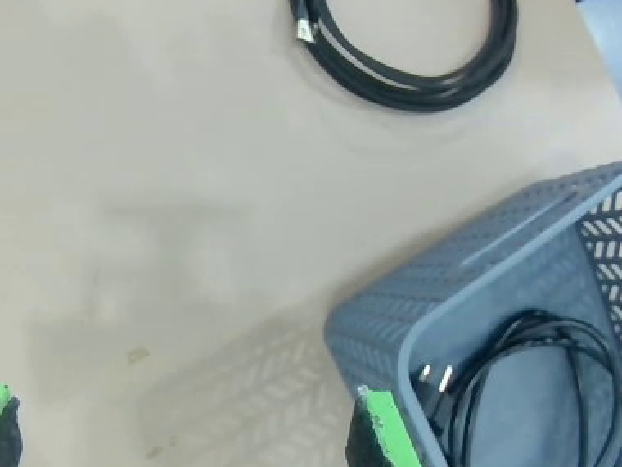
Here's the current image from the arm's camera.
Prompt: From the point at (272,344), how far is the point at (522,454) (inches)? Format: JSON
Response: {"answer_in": 8.1}

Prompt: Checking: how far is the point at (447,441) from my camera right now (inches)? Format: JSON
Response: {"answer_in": 14.1}

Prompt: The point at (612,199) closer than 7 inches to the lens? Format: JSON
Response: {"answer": false}

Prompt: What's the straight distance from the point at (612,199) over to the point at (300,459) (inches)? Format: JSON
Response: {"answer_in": 10.3}

